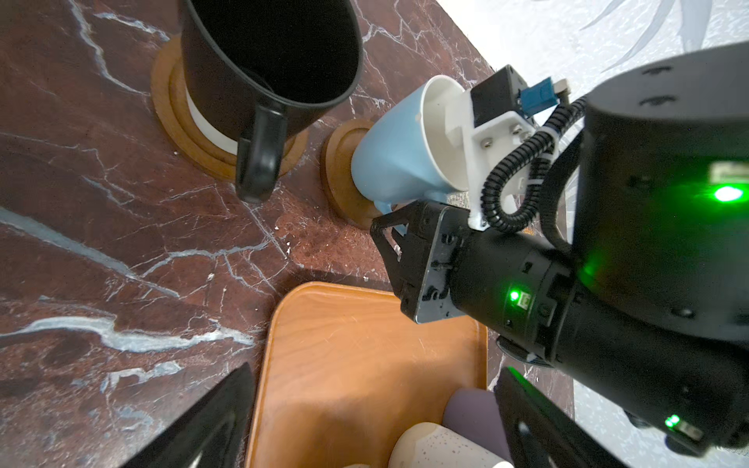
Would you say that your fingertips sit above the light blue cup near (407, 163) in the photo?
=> No.
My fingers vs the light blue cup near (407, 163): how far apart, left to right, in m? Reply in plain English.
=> With respect to the gripper tips, the lateral displacement of the light blue cup near (407, 163) is 0.027 m to the right.
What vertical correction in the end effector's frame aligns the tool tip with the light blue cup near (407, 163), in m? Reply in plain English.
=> The up/down move of the end effector in its own frame that lines it up with the light blue cup near (407, 163) is 0.043 m up.
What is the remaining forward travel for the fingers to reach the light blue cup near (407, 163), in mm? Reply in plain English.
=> In the gripper's forward direction, the gap from the tips to the light blue cup near (407, 163) measures 136 mm.
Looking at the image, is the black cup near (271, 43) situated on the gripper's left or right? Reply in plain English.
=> Aligning the TCP with the black cup near (271, 43) requires a shift to the left.
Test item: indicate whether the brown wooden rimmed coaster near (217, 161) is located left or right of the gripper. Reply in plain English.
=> Relative to the gripper, the brown wooden rimmed coaster near (217, 161) is on the left.
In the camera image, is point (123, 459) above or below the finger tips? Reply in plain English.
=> Point (123, 459) appears below the finger tips in the camera image.
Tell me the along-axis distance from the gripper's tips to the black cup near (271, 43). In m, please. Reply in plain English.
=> Counting only the direction the gripper points, the black cup near (271, 43) is ahead of the jaw tips by 0.159 m.
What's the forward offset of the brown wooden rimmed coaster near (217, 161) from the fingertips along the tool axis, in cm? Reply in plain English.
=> Depth-wise, along the approach, the brown wooden rimmed coaster near (217, 161) lies in front of the fingers by 13.0 cm.
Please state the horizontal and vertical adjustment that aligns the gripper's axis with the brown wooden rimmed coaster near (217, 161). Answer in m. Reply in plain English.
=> The in-plane displacement from the gripper axis to the brown wooden rimmed coaster near (217, 161) amounts to 0.110 m to the left and 0.046 m up.
